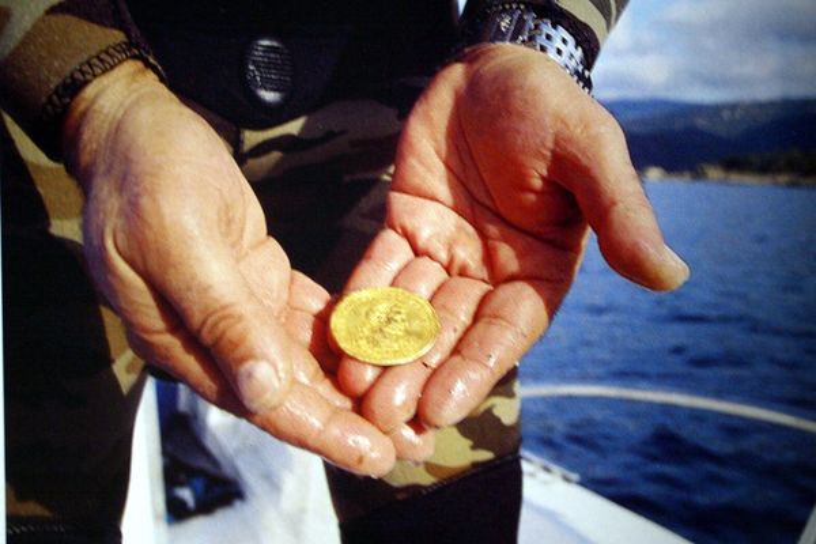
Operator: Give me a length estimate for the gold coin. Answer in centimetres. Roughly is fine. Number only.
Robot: 4
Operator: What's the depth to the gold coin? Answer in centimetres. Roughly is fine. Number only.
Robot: 22
